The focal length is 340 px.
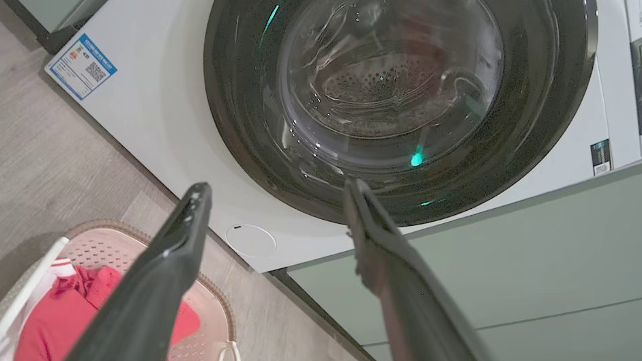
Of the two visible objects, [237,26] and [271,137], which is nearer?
[237,26]

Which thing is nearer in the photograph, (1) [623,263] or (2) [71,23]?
(2) [71,23]

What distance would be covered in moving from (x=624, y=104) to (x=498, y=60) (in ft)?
0.606

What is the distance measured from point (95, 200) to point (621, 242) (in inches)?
37.83

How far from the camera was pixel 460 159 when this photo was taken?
0.519m

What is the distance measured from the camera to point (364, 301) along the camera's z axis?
0.875 meters

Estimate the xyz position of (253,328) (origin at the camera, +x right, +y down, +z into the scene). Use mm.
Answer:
(-154, 335, 777)

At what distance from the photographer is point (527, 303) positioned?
84.8cm

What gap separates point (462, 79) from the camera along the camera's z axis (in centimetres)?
47.0

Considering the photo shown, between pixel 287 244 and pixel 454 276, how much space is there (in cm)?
37.1

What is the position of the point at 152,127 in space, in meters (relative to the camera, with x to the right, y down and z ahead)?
(-0.292, -0.090, 0.549)

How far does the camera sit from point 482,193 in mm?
533

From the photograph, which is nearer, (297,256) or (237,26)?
(237,26)

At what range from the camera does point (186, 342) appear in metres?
0.522

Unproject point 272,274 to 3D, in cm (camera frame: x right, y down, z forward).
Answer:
(-12.8, 24.5, 88.9)

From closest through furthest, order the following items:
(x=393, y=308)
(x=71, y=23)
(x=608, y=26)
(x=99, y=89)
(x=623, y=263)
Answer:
(x=393, y=308), (x=608, y=26), (x=71, y=23), (x=99, y=89), (x=623, y=263)

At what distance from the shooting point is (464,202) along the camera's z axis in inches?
21.53

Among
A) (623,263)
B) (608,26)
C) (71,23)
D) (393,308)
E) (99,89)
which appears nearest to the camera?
(393,308)

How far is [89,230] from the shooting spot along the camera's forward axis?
0.375 meters

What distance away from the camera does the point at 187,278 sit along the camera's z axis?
0.084 m

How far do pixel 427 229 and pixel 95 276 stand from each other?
565mm

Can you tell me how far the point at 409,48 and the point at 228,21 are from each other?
24.4 cm

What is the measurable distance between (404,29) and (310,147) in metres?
0.217
